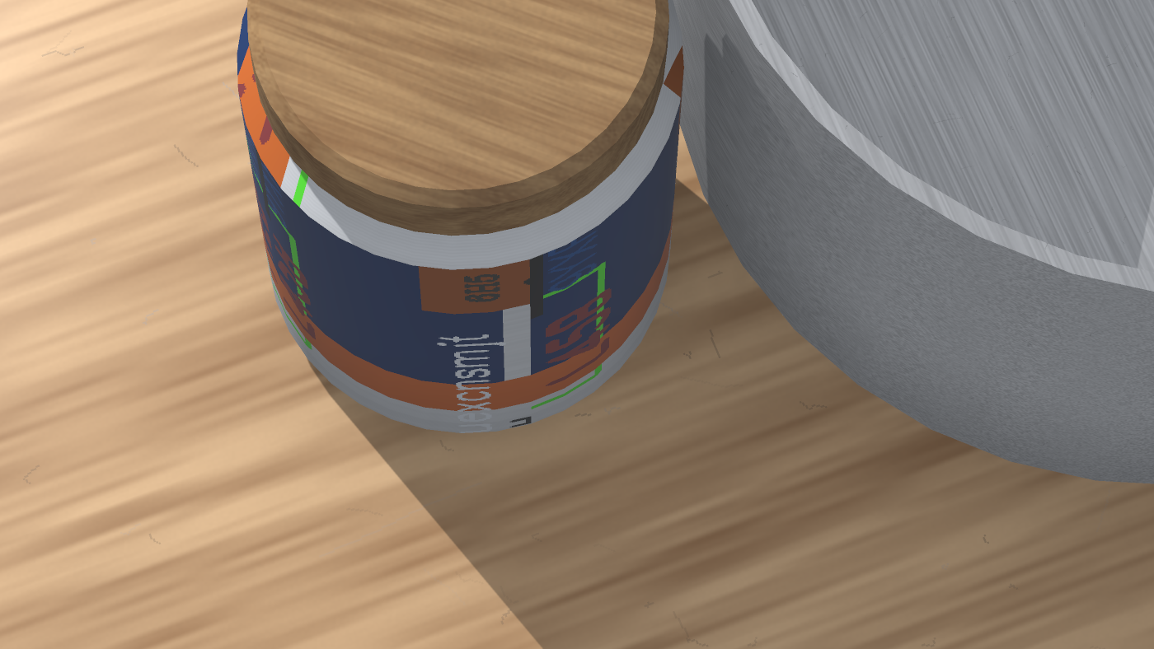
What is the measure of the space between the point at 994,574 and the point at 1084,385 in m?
0.051

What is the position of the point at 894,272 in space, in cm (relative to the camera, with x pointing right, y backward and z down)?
(4.9, -66.1, -0.8)

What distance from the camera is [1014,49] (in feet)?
2.414

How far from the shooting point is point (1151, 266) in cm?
72.2

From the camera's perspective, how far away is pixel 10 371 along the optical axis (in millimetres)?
719

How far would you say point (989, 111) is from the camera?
73.2 cm

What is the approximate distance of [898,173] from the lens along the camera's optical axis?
0.630 meters

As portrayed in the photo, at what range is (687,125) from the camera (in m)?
0.725

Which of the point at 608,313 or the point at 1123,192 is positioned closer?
the point at 608,313

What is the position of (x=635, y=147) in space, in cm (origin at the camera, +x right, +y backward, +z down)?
(0.9, -64.1, -2.6)

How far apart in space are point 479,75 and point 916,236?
7.1 centimetres

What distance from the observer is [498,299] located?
65.1 cm

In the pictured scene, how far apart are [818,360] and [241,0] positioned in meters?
0.119

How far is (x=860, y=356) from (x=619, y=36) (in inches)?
3.89

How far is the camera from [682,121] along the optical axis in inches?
28.75

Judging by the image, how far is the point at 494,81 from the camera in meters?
0.626

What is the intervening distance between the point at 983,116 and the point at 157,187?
141 mm

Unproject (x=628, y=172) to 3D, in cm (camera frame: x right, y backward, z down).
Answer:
(0.8, -64.1, -2.3)

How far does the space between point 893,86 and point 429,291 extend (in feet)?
0.395

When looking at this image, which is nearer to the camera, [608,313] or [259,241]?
[608,313]
